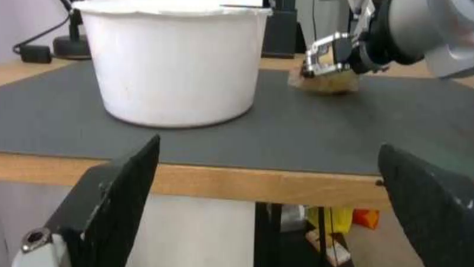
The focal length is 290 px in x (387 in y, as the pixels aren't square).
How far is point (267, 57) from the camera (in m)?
0.759
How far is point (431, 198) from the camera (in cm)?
9.3
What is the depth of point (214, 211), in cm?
107.0
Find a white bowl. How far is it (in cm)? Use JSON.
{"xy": [174, 65], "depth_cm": 28.7}
